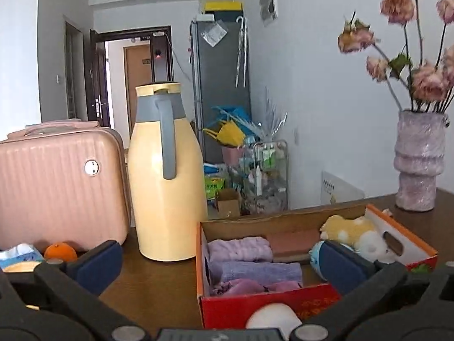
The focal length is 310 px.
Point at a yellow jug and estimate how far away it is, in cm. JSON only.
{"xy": [166, 175], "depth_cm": 49.6}
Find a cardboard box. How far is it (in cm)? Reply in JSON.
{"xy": [219, 311], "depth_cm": 32.7}
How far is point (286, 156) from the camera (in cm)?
225.9
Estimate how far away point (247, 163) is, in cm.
245.2
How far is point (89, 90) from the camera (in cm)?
392.4
